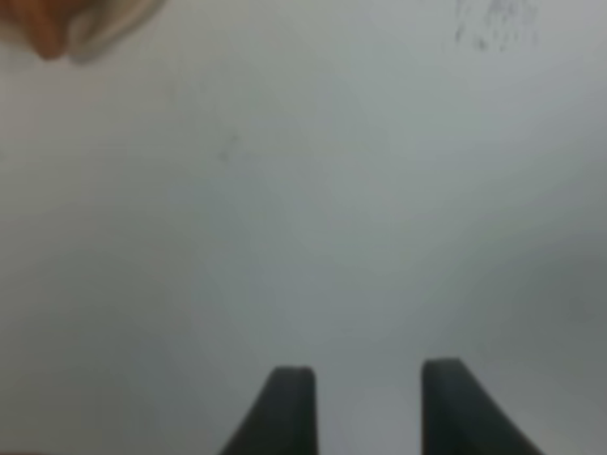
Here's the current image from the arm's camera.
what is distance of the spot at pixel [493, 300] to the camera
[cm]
About 32.5 cm.
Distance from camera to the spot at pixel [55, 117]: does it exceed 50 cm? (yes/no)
no
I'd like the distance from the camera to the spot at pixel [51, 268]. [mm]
Close to 351 mm.
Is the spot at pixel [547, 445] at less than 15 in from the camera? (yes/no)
yes
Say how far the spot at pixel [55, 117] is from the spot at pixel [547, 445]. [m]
The distance is about 0.260 m.
